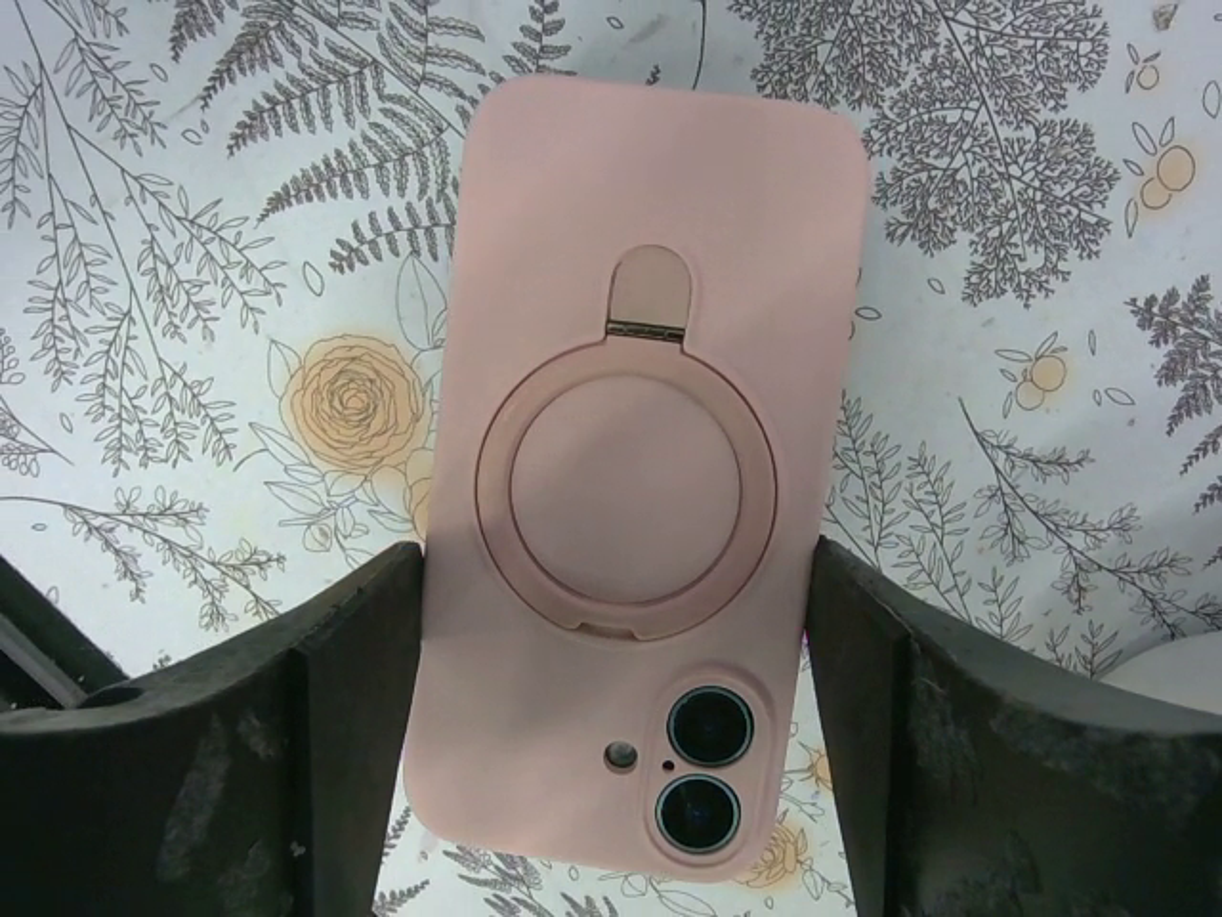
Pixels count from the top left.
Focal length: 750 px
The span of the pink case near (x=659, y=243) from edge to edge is 0.07m.
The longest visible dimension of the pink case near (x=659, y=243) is 0.15m.
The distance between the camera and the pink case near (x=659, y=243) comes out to 0.14m.
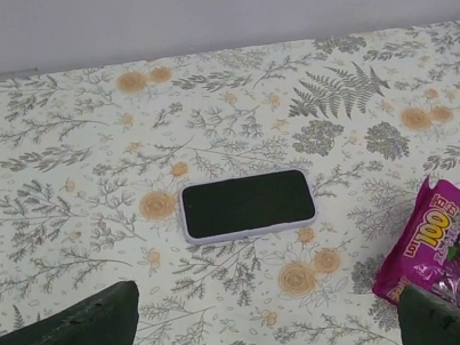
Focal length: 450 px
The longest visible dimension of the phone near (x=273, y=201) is 0.15m.
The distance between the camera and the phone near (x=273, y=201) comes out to 0.51m.
